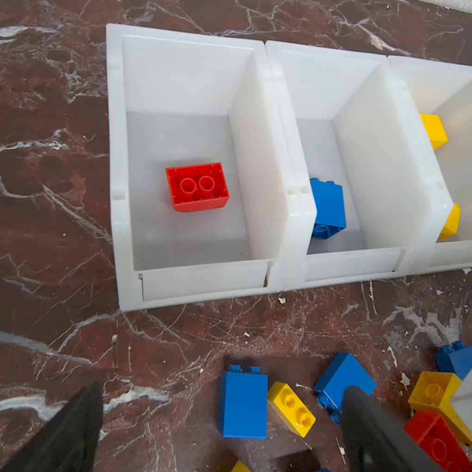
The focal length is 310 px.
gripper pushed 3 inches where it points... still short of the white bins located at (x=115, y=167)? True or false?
True

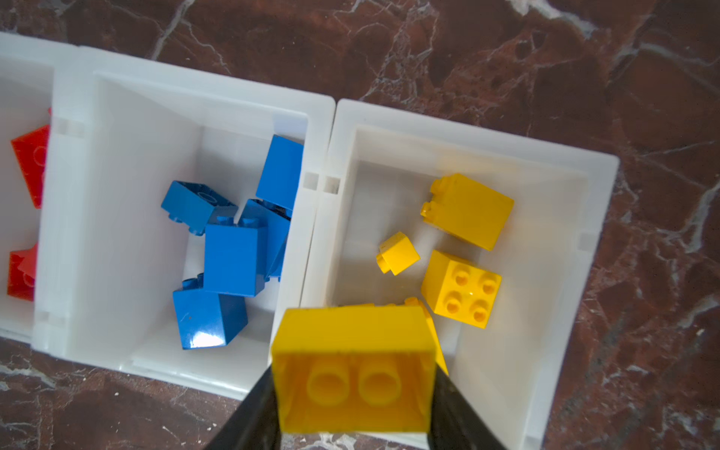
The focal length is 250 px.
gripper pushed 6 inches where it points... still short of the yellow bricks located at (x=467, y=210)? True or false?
False

